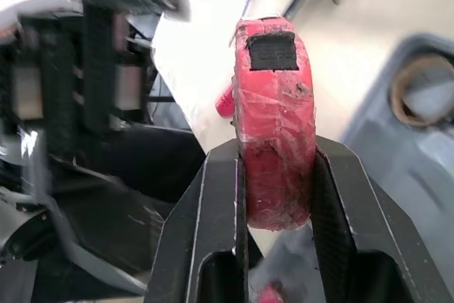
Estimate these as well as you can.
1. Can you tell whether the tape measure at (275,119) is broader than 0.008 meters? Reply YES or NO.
YES
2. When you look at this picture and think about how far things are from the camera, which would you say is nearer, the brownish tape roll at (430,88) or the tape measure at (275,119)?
The tape measure, I think.
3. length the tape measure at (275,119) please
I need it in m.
Maybe 0.056 meters.
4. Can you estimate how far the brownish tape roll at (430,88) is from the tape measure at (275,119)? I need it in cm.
Close to 14.0 centimeters.
